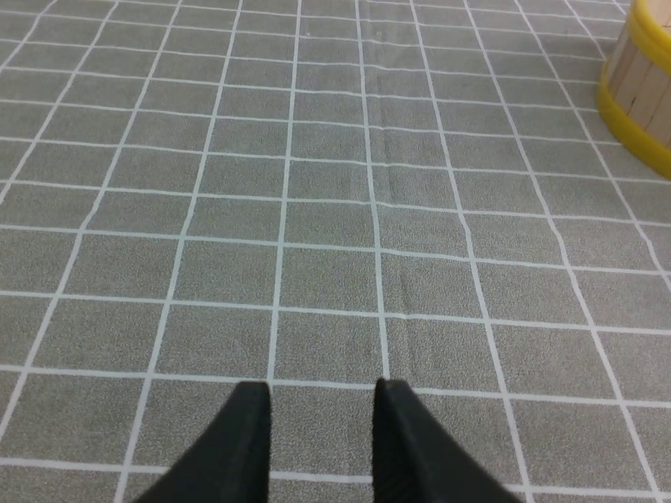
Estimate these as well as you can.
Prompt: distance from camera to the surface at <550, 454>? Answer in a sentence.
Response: It's about 235 mm away.

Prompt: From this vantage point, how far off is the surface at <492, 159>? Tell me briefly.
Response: Looks like 378 mm.

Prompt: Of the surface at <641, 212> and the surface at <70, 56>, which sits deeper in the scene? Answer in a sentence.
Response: The surface at <70, 56>, it's more distant.

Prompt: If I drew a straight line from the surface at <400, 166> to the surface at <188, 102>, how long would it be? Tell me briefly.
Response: About 138 mm apart.

